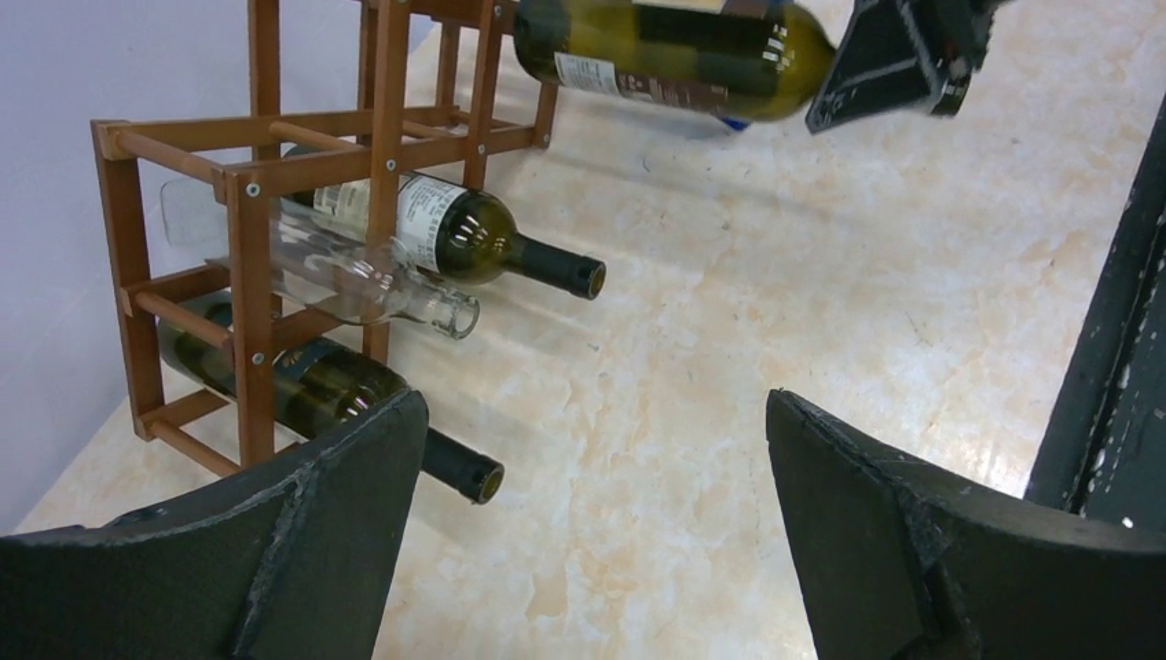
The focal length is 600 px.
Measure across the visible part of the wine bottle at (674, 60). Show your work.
Real size ≈ 21.5 cm
Edges: (519, 60), (831, 60)
Size in the image = 831 - 519 = 312 px
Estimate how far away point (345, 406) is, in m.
0.40
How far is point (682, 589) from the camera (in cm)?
40.1
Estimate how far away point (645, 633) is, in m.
0.40
